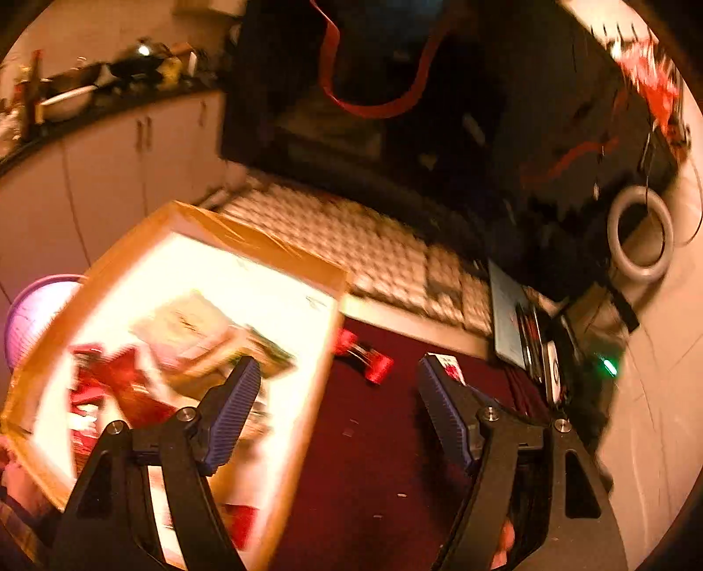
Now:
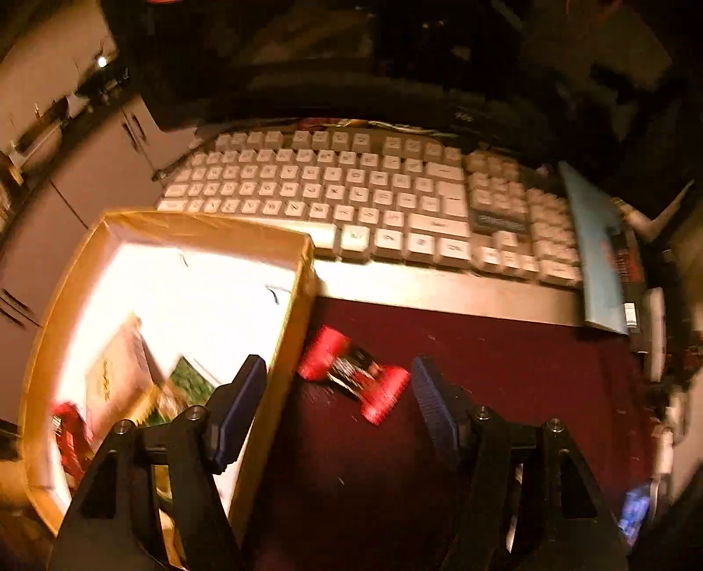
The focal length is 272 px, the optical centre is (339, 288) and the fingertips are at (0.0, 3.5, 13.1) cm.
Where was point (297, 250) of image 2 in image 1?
[336, 280]
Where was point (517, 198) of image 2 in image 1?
[456, 278]
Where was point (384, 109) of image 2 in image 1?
[378, 203]
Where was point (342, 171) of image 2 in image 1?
[355, 237]
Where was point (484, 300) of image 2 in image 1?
[431, 333]
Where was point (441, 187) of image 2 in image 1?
[412, 262]
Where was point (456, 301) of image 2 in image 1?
[416, 330]
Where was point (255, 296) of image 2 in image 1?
[301, 302]
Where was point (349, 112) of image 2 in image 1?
[354, 198]
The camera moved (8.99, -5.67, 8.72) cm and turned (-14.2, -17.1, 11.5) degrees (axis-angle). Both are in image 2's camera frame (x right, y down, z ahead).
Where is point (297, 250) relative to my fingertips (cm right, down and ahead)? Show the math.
In image 1: (336, 280)
Lens distortion: small
With the camera's turn undone = (336, 280) rotated by (14.2, 17.1, -11.5) degrees = (412, 201)
Disparity in x = 412 − 297 = 115 px
Pixels from centre = 412 − 339 = 73 px
Depth = (focal length × move right − pixels from centre × move ahead) ÷ disparity = (272 × 8.99 − 73 × 8.72) ÷ 115 = (2445.28 − 636.56) ÷ 115 = 1808.72 ÷ 115 = 15.7 cm
Right of the camera = (x − centre x) × depth ÷ focal length = (297 − 339) × 15.7 ÷ 272 = -2.4 cm
Down from the camera = (y − centre y) × depth ÷ focal length = (250 − 288) × 15.7 ÷ 272 = -2.2 cm
From the fingertips = (right, down, depth) − fingertips = (-2.4, -2.2, 15.7) − (0.0, 3.5, 13.1) = (-2.4, -5.7, 2.6) cm
Would the fingertips close on that exact spot? no
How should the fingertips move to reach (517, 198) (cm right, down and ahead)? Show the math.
In image 1: (456, 278)
Lens distortion: too large to triangulate
Estimated depth ≈ 18.4 cm
Right of the camera ≈ 15.0 cm
Down from the camera ≈ -7.5 cm
From the fingertips = (right, down, depth) − fingertips = (15.0, -7.5, 18.4) − (0.0, 3.5, 13.1) = (15.0, -11.0, 5.3) cm
Would the fingertips close on that exact spot? no
